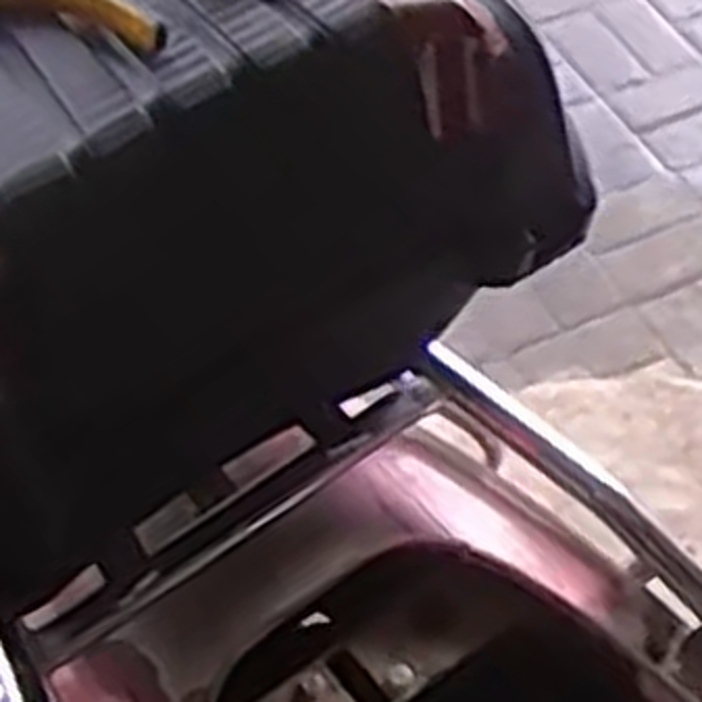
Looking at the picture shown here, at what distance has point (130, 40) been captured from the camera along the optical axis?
0.580m

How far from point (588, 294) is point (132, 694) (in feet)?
4.912

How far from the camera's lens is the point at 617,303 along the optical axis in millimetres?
2223

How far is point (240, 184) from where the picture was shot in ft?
1.985

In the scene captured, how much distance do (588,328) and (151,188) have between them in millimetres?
1664

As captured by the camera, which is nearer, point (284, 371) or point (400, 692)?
point (284, 371)

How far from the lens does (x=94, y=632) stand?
0.770 meters

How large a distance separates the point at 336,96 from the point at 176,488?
0.260 meters

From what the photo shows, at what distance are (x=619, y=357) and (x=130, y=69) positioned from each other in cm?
164.8

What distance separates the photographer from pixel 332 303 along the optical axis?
67.2 cm

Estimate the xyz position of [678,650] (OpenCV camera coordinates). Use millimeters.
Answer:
(178, 163, 856)

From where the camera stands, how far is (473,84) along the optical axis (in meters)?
0.630

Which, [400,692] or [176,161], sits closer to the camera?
[176,161]

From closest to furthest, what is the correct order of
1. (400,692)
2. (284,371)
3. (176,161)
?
1. (176,161)
2. (284,371)
3. (400,692)

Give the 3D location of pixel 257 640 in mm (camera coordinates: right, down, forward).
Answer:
(-48, 148, 804)

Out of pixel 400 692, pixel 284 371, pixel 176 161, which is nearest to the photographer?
pixel 176 161

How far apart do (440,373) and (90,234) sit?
0.990 ft

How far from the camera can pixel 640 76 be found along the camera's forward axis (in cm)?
259.3

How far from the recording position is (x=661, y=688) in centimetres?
84.8

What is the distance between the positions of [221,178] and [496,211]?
0.136m

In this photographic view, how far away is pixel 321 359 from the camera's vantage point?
2.422ft

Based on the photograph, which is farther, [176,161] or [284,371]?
[284,371]

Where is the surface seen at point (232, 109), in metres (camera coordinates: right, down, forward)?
(-0.045, -0.091, 0.583)
